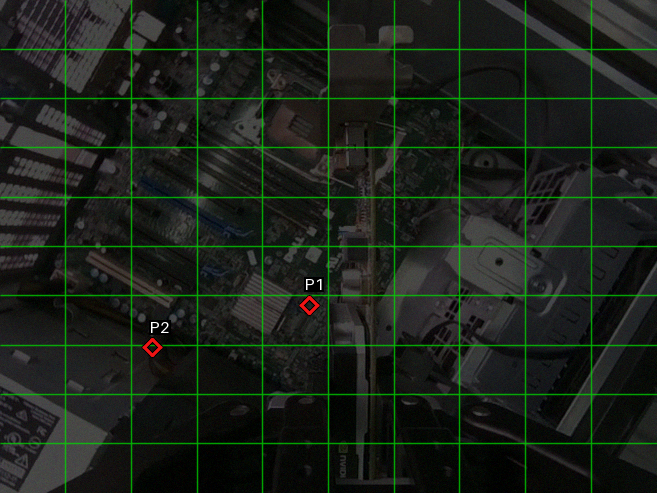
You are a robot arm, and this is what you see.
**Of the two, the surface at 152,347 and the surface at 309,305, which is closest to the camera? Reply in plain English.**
Comparing how far the surface at 152,347 and the surface at 309,305 are from the camera, the nearer is the surface at 152,347.

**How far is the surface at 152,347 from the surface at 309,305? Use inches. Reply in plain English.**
The actual distance between the surface at 152,347 and the surface at 309,305 is close to 5.4 inches.

